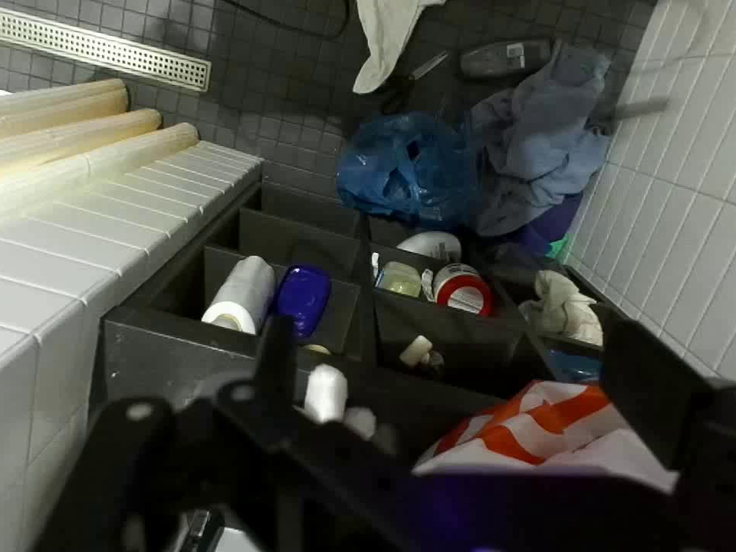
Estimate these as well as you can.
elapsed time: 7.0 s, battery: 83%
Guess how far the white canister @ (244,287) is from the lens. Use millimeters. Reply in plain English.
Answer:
I'd say 707 mm.
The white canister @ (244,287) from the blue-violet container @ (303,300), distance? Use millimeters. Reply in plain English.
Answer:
Roughly 137 mm in a straight line.
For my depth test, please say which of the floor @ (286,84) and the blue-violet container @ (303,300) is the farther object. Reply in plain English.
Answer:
The floor, by depth.
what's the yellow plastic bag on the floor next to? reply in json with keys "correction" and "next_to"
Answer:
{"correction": "the plastic bag on the floor is blue, not yellow", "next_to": "a crumpled greyish-blue cloth"}
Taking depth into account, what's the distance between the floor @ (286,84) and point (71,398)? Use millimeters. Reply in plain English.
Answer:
Around 1047 mm.
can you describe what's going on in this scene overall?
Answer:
it's a view down into a dark, divided organizer holding bottles, jars and bits of cloth, with black gripper parts blurred in the foreground. around it are a dark tiled floor, a white tiled ledge on the left and a white tiled wall on the right. some fabric, a plastic bag and a pair of scissors are lying on the floor.
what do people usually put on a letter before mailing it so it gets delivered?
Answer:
an address and a stamp
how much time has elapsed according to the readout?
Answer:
the elapsed time is 7.0 s.
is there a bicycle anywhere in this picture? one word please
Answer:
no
